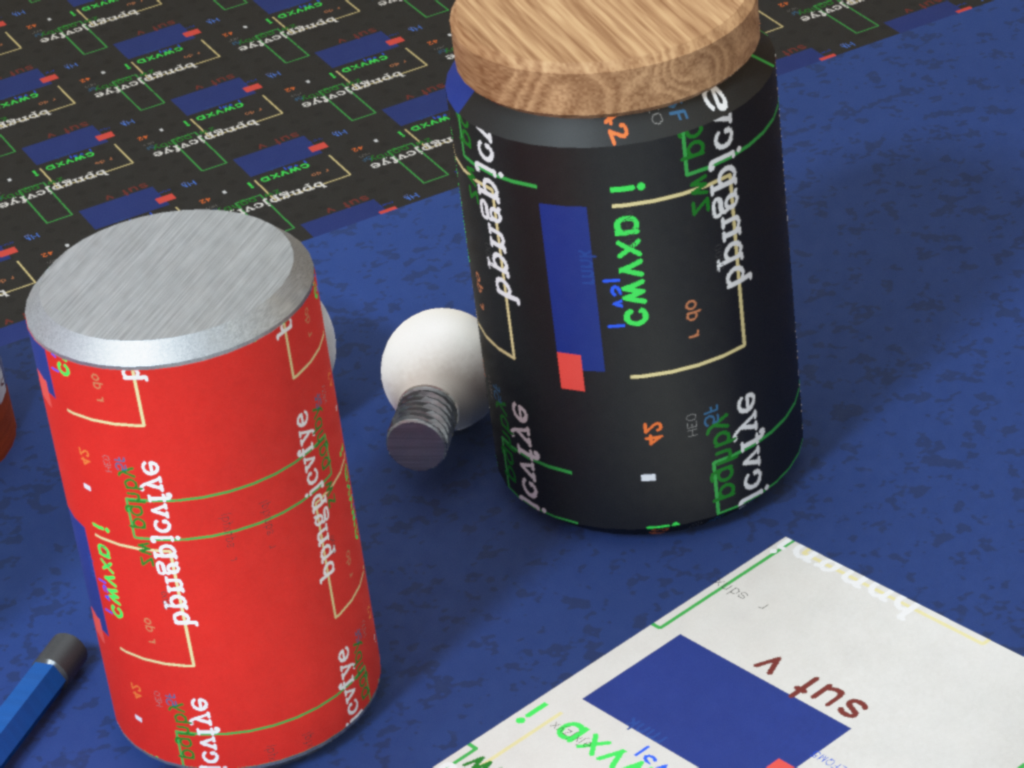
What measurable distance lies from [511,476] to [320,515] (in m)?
0.11

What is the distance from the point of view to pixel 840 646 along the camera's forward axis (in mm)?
768

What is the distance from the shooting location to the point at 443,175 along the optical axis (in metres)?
2.85

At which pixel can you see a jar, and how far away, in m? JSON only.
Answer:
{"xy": [628, 254], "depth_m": 0.766}

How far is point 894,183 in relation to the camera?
3.146ft

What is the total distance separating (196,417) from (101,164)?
7.492 ft

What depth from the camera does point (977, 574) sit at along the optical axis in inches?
31.00

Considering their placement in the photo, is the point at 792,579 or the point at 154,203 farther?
the point at 154,203

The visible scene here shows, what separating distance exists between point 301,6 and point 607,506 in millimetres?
2431

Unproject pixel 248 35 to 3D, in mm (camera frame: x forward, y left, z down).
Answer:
(3147, 263, -348)

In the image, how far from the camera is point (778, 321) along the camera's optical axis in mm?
801

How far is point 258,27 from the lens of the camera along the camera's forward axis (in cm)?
316.1

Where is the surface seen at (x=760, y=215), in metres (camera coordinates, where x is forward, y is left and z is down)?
(0.780, -0.061, -0.042)

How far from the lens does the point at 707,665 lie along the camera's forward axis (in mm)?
768

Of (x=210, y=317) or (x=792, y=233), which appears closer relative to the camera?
(x=210, y=317)

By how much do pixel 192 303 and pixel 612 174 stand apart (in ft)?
0.37

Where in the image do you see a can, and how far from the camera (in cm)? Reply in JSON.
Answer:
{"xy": [208, 486], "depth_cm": 70.5}

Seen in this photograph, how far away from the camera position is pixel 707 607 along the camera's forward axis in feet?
2.58

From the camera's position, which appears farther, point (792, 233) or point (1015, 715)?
point (792, 233)
